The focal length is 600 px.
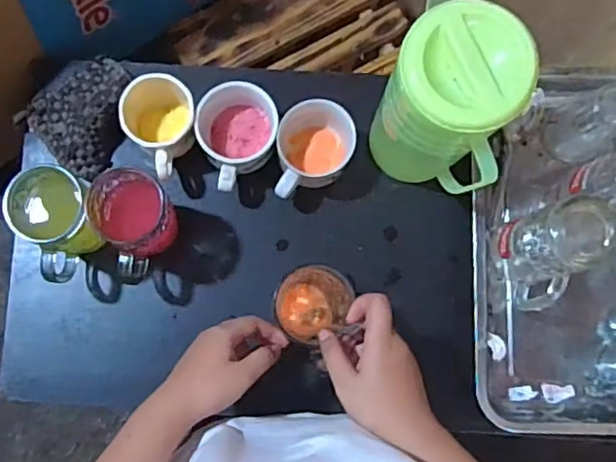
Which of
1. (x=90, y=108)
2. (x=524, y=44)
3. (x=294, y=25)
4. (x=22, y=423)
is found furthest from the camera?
(x=22, y=423)

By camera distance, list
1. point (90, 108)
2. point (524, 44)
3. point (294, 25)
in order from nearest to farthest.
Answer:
1. point (524, 44)
2. point (90, 108)
3. point (294, 25)

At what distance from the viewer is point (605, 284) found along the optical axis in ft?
2.388

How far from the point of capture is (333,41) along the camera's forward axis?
835 mm

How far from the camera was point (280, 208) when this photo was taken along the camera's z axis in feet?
2.212

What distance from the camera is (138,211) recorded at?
1.942 ft

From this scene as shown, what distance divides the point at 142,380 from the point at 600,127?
53.8 centimetres

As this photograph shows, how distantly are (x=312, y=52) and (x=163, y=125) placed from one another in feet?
0.885

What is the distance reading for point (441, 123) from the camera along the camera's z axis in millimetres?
508

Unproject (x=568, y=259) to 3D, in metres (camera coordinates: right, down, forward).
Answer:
(0.236, 0.027, 0.571)

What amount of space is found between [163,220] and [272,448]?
240 millimetres

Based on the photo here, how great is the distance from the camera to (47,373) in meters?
0.619

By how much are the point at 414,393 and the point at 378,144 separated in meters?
0.310

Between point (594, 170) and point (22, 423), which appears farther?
point (22, 423)

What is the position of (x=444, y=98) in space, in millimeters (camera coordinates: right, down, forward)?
(109, -107, 508)

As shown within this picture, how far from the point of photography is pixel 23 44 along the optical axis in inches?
31.89

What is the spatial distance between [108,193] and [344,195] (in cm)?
26.1

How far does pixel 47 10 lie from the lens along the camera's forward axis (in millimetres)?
646

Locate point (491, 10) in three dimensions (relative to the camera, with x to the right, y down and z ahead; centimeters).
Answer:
(14.3, -17.3, 50.0)

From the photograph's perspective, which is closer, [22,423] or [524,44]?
[524,44]

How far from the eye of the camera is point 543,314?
0.668 meters

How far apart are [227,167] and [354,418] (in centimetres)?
28.6

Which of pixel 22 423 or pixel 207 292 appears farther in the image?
pixel 22 423
